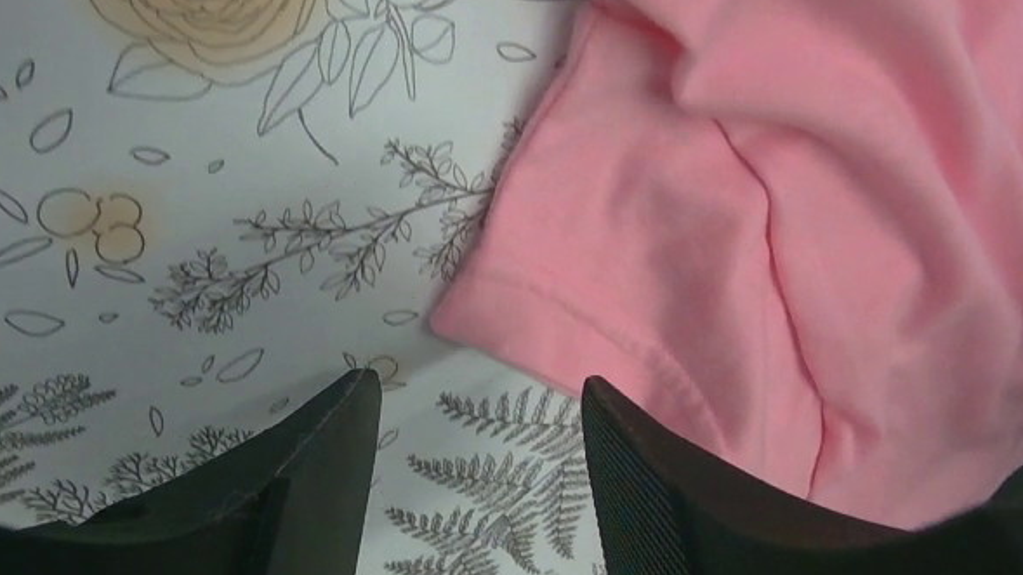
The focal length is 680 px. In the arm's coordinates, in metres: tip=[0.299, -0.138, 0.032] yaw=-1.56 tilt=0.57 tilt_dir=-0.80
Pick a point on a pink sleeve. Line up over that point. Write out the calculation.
Pink sleeve: at (773, 178)
Where the gripper would land: (443, 345)
Error right in the image ≈ 0.077 m
Error up in the image ≈ 0.037 m
Image right, in the arm's axes = (cos(yaw), sin(yaw)) = (cos(-1.56), sin(-1.56)) = (0.011, -1.000)
Image up, in the arm's axes = (-sin(yaw), cos(yaw)) = (1.000, 0.011)
Move = error right * image right + error up * image up = 0.077 * (0.011, -1.000) + 0.037 * (1.000, 0.011) = (0.038, -0.077) m
Target = tip + move = (0.299, -0.138) + (0.038, -0.077) = (0.337, -0.215) m
Length of the move = sqrt(0.038^2 + (-0.077)^2) = 0.086 m
Already lined up (within 0.02 m)? 0.086 >= 0.02, so no
